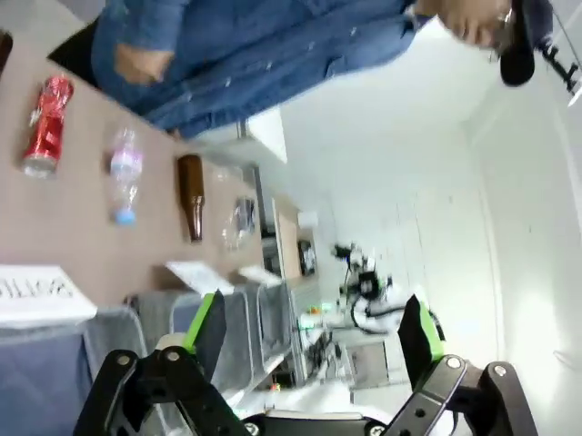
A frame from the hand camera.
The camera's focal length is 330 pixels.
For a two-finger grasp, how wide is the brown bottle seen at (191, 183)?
Best guess: 5.3 centimetres.
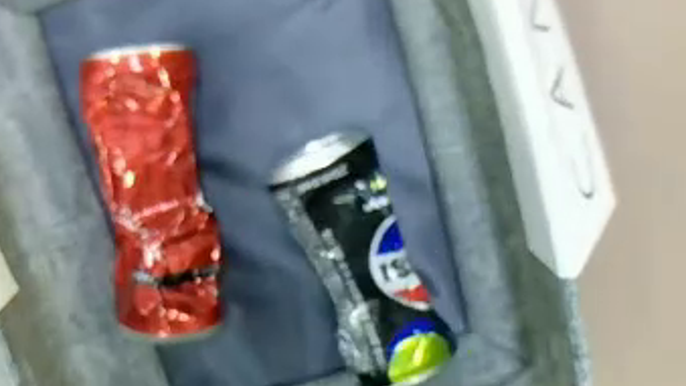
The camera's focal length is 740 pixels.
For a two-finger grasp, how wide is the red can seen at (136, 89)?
Best guess: 4.0 centimetres.
